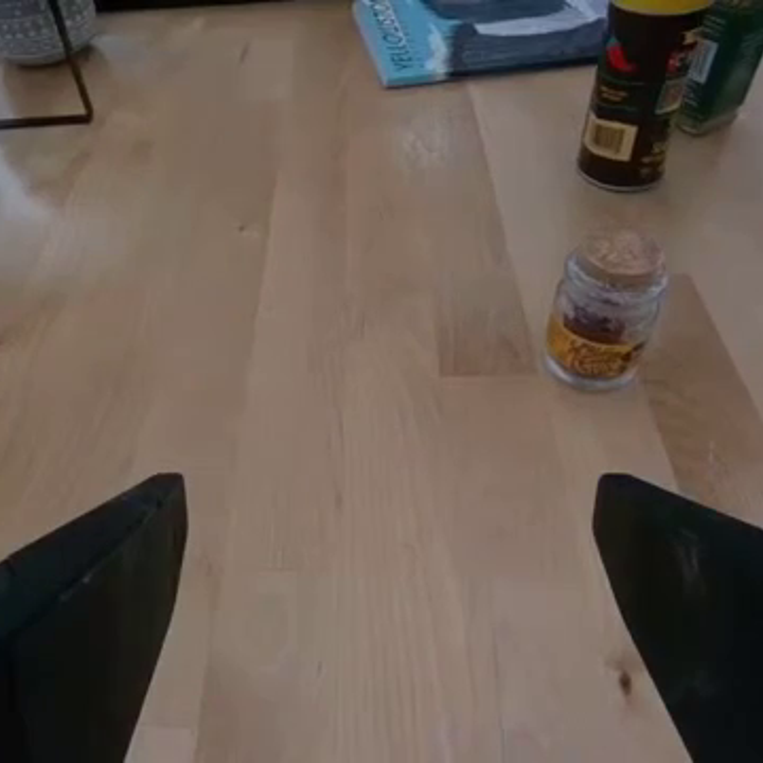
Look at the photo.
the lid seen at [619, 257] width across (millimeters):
31
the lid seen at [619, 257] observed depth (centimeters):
26.1
